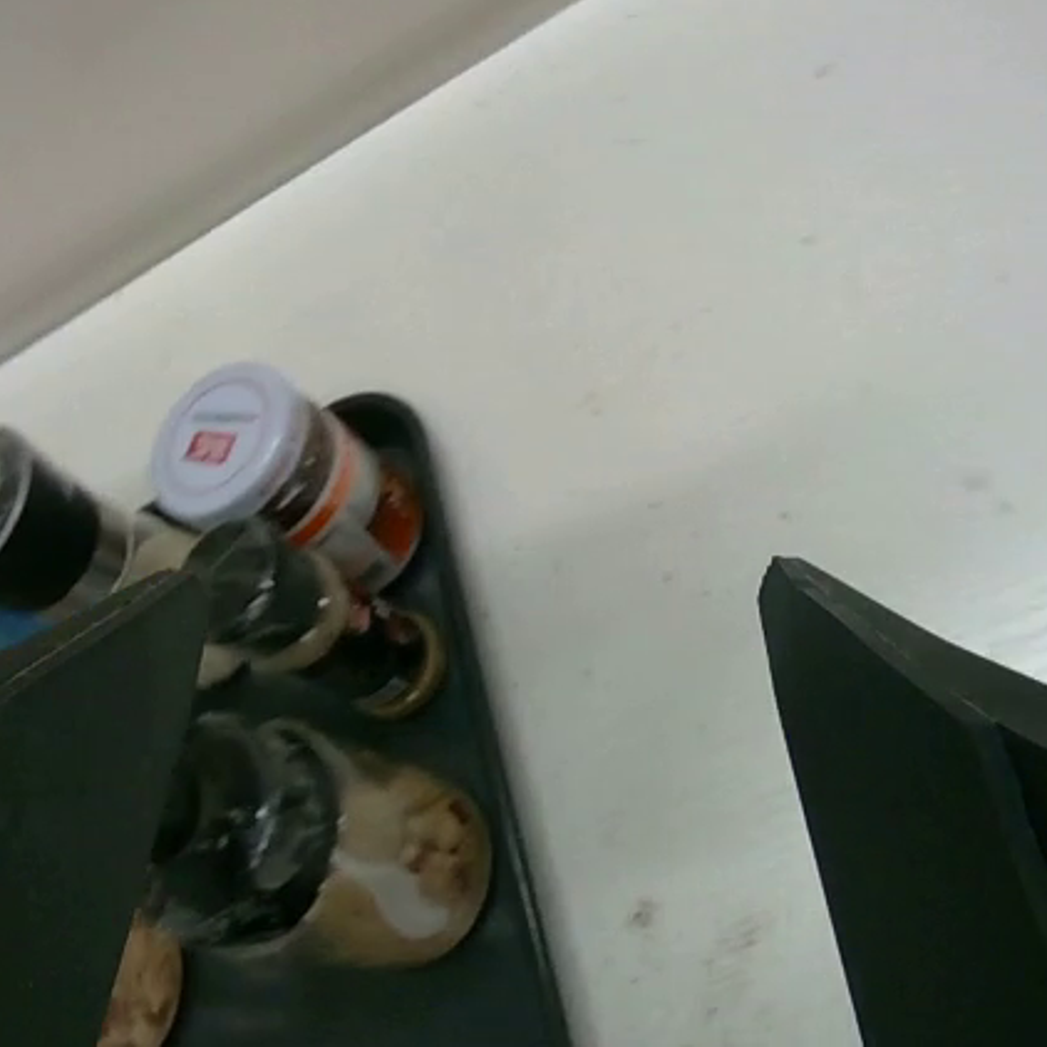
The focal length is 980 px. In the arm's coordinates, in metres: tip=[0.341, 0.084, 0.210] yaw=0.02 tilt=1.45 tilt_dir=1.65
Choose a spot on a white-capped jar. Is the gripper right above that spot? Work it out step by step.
White-capped jar: pixel (249, 440)
Spot straight below the gripper: (794, 818)
Gap right in the picture ≈ -0.140 m
Gap up in the picture ≈ 0.120 m
Picture right, in the arm's axes = (cos(yaw), sin(yaw)) = (cos(0.02), sin(0.02)) = (1.000, 0.020)
Picture up, in the arm's axes = (-sin(yaw), cos(yaw)) = (-0.020, 1.000)
Move = gap right · picture right + gap up · picture up = -0.140 · (1.000, 0.020) + 0.120 · (-0.020, 1.000) = (-0.142, 0.117) m
Target = tip + move = (0.341, 0.084) + (-0.142, 0.117) = (0.199, 0.201) m
Distance to move = √((-0.142)² + 0.117²) = 0.184 m
Lined up (within 0.02 m)? 0.184 ≥ 0.02, so no
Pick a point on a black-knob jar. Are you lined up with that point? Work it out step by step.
Black-knob jar: pixel (323, 837)
Spot straight below the gripper: (794, 818)
Gap right in the picture ≈ -0.097 m
Gap up in the picture ≈ -0.012 m
Picture right, in the arm's axes = (cos(yaw), sin(yaw)) = (cos(0.02), sin(0.02)) = (1.000, 0.020)
Picture up, in the arm's axes = (-sin(yaw), cos(yaw)) = (-0.020, 1.000)
Move = gap right · picture right + gap up · picture up = -0.097 · (1.000, 0.020) + (-0.012) · (-0.020, 1.000) = (-0.097, -0.014) m
Target = tip + move = (0.341, 0.084) + (-0.097, -0.014) = (0.244, 0.070) m
Distance to move = √((-0.097)² + (-0.014)²) = 0.098 m
Lined up (within 0.02 m)? 0.098 ≥ 0.02, so no
